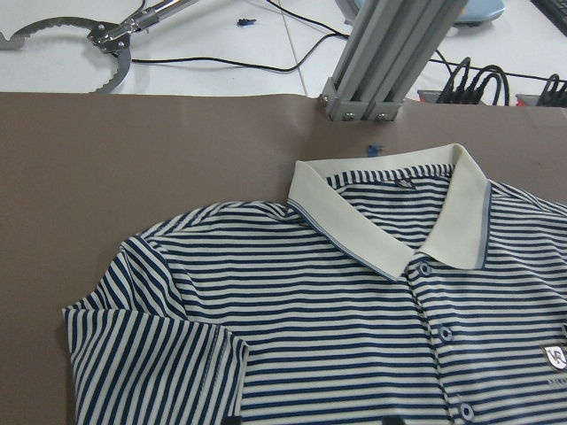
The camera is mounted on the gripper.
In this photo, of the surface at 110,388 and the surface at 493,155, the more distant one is the surface at 493,155.
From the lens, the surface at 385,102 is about three hundred sixty-two millimetres away.
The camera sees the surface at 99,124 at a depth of three hundred twelve millimetres.
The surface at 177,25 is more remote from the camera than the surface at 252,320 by two hundred eighty millimetres.
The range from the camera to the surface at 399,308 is two hundred ninety-one millimetres.
